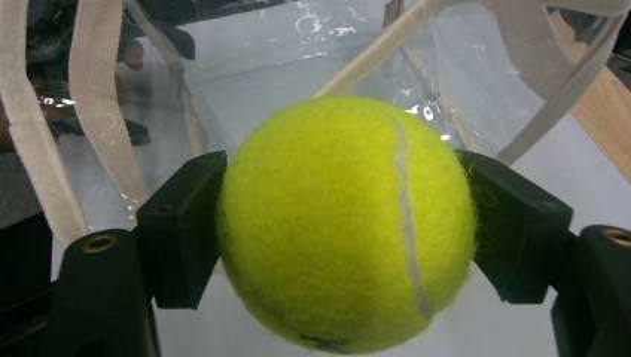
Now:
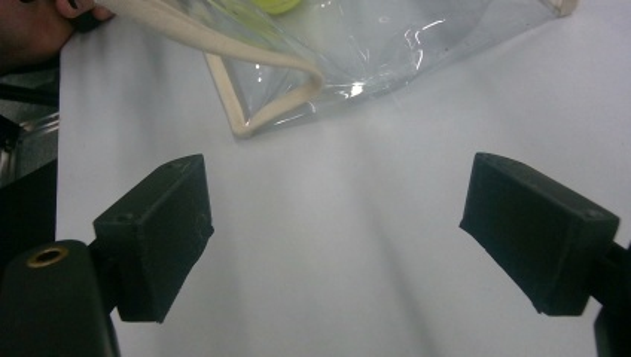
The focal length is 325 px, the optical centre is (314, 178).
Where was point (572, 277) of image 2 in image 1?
on the gripper
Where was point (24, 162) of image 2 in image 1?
out of view
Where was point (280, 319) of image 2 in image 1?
out of view
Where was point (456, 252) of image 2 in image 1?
out of view
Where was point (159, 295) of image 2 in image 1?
on the gripper
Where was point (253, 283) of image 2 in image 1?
out of view
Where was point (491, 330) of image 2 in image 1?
out of view
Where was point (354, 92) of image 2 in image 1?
hidden
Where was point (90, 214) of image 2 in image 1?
hidden
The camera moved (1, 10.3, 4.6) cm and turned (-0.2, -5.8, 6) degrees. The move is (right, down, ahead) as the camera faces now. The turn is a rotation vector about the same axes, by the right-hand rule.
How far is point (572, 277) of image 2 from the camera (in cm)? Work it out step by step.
Match in image 1: it moves with the camera, so can't triangulate
Estimated depth ≈ 6.9 cm
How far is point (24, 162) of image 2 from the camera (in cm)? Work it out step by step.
Match in image 1: out of view, so can't triangulate
Estimated depth ≈ 117.7 cm
